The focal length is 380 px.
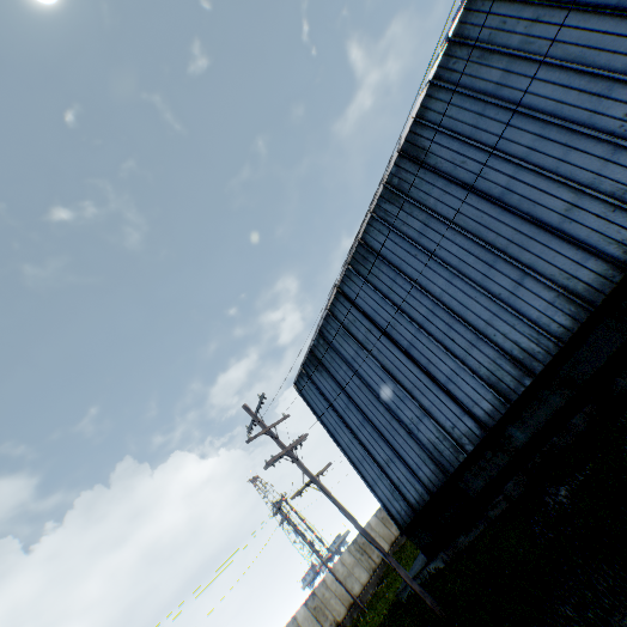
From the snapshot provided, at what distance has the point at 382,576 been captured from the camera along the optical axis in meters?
33.7

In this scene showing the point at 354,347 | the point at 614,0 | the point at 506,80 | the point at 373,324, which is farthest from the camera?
the point at 354,347

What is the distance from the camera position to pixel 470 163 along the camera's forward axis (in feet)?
46.7

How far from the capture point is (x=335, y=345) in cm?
2068

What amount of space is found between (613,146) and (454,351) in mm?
8328

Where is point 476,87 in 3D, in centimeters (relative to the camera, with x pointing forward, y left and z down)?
(1381, -603, -826)

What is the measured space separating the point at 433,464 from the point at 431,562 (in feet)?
14.8

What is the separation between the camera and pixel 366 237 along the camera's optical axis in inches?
724

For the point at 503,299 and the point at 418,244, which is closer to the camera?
the point at 503,299

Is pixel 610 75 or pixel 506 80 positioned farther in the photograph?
pixel 506 80

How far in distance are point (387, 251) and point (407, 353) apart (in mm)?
4707

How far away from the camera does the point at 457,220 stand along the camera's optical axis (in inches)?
584

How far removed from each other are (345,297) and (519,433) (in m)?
9.64

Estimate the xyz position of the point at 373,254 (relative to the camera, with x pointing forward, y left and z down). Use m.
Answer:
(18.14, -2.94, -2.83)

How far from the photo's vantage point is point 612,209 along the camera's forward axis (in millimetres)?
11212

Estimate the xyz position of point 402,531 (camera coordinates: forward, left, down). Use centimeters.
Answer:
(1798, -419, 1008)

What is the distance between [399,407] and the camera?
17800mm

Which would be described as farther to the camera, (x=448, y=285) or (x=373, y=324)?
(x=373, y=324)

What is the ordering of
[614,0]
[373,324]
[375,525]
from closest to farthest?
1. [614,0]
2. [373,324]
3. [375,525]

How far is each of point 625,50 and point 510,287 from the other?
7355mm

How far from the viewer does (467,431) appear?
604 inches

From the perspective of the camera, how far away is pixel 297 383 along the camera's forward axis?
23569mm

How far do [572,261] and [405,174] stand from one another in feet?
24.6
